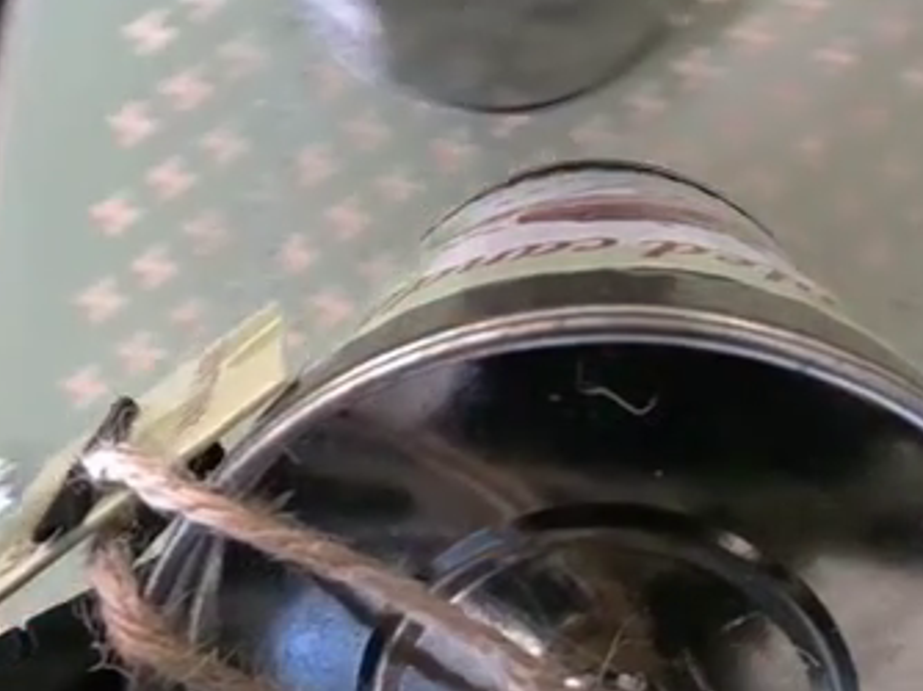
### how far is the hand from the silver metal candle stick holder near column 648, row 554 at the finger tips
0.040 m.

